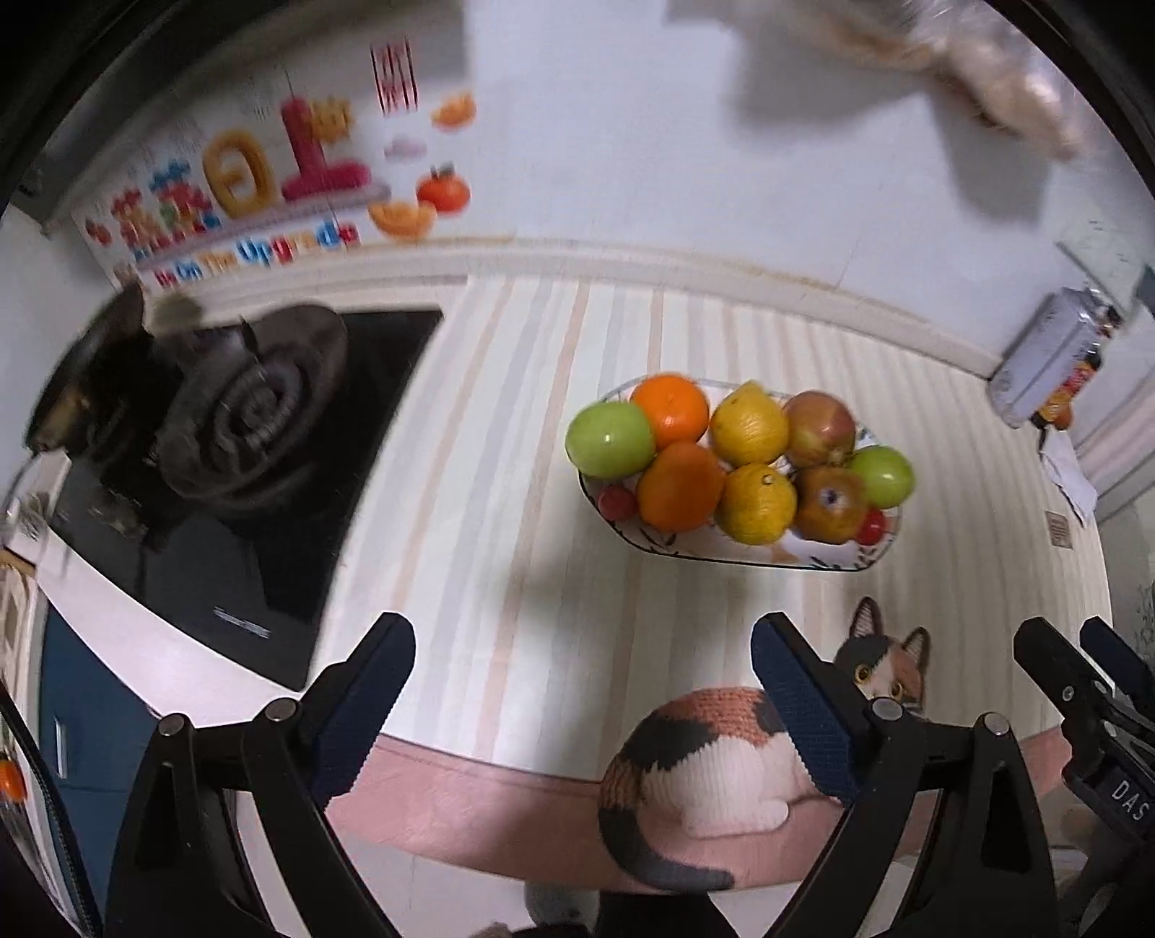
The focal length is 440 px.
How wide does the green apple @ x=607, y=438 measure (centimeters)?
6.0 cm

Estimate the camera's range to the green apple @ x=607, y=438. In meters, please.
0.290 m

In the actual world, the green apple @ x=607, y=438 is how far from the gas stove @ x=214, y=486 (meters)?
0.362 m

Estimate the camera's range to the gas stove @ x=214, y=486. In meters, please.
0.311 m

